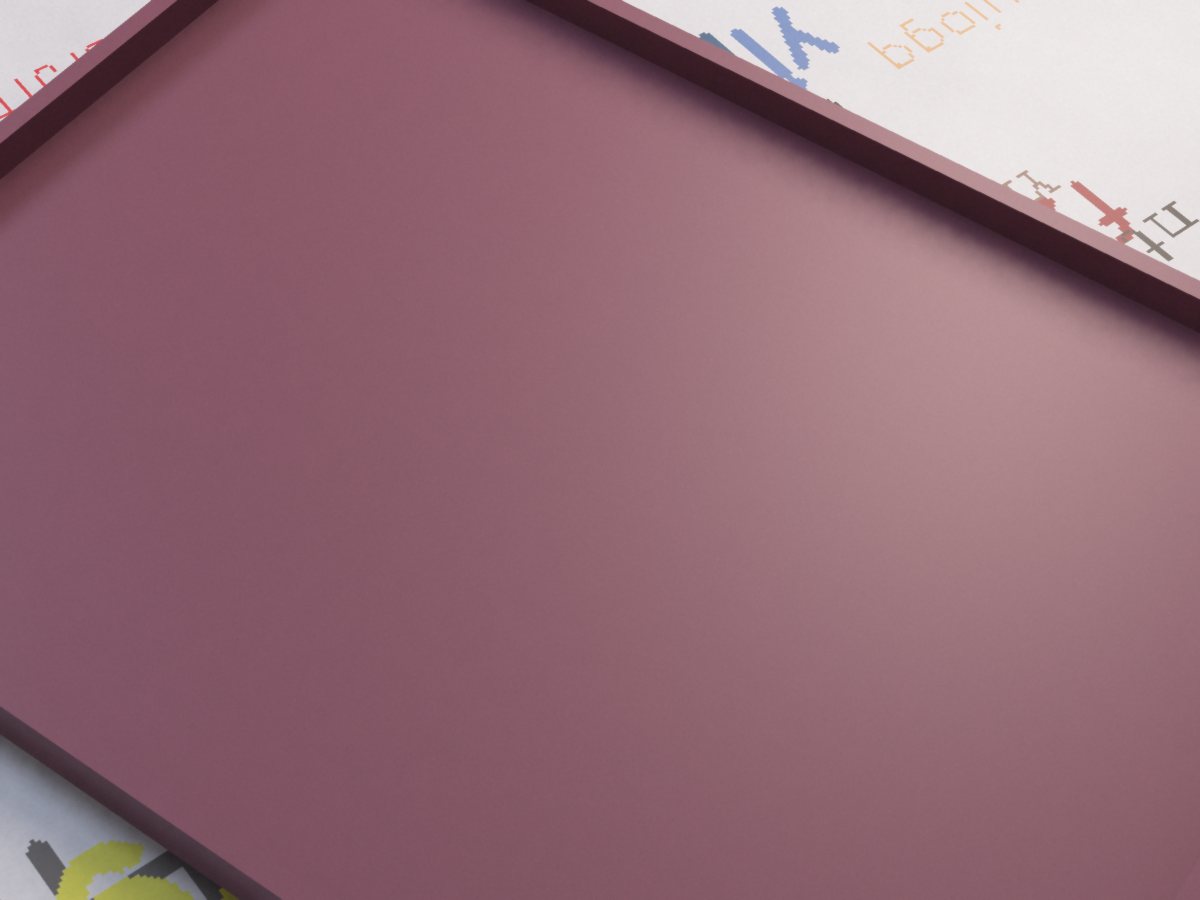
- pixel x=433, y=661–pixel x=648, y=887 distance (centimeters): 4.8
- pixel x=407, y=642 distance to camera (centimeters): 34.1
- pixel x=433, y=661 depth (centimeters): 33.9
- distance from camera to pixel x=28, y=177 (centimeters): 39.7
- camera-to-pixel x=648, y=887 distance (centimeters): 31.7
